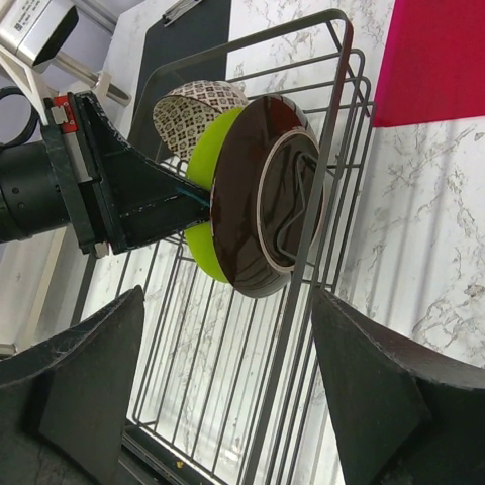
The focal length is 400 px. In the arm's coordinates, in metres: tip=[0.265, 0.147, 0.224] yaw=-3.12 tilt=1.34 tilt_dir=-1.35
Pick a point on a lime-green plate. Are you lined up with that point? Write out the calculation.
Lime-green plate: pixel (201, 167)
Going straight down, the gripper lands at: (409, 352)
Gap right in the picture ≈ -0.076 m
Gap up in the picture ≈ 0.124 m
Picture right, in the arm's axes = (cos(yaw), sin(yaw)) = (cos(-3.12), sin(-3.12)) = (-1.000, -0.022)
Picture up, in the arm's axes = (-sin(yaw), cos(yaw)) = (0.022, -1.000)
Move = gap right × picture right + gap up × picture up = -0.076 × (-1.000, -0.022) + 0.124 × (0.022, -1.000) = (0.079, -0.122) m
Goal = tip + move = (0.265, 0.147) + (0.079, -0.122) = (0.344, 0.025) m
Length of the move = √(0.079² + (-0.122)²) = 0.145 m
Lined up (within 0.02 m)? 0.145 ≥ 0.02, so no
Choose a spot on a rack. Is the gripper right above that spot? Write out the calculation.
Rack: pixel (228, 393)
Going straight down, the gripper lands at: (409, 352)
Gap right in the picture ≈ -0.183 m
Gap up in the picture ≈ -0.022 m
Picture right, in the arm's axes = (cos(yaw), sin(yaw)) = (cos(-3.12), sin(-3.12)) = (-1.000, -0.022)
Picture up, in the arm's axes = (-sin(yaw), cos(yaw)) = (0.022, -1.000)
Move = gap right × picture right + gap up × picture up = -0.183 × (-1.000, -0.022) + (-0.022) × (0.022, -1.000) = (0.183, 0.026) m
Goal = tip + move = (0.265, 0.147) + (0.183, 0.026) = (0.448, 0.173) m
Length of the move = √(0.183² + 0.026²) = 0.185 m
Lined up (within 0.02 m)? 0.185 ≥ 0.02, so no
